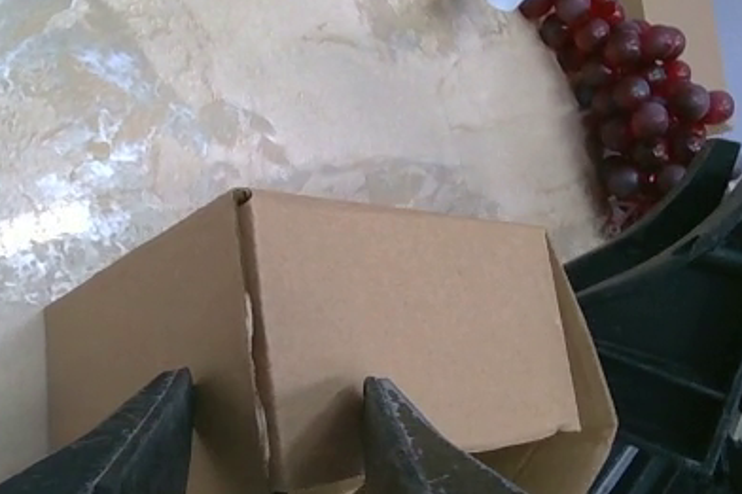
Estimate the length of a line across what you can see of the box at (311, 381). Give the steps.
Real span ≈ 16.0 cm
Endpoints: (47, 348), (614, 420)
Span in pixels = sqrt((614 - 47)^2 + (420 - 348)^2) = 572 px
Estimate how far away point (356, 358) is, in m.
0.152
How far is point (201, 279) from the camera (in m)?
0.152
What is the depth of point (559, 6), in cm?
43.0
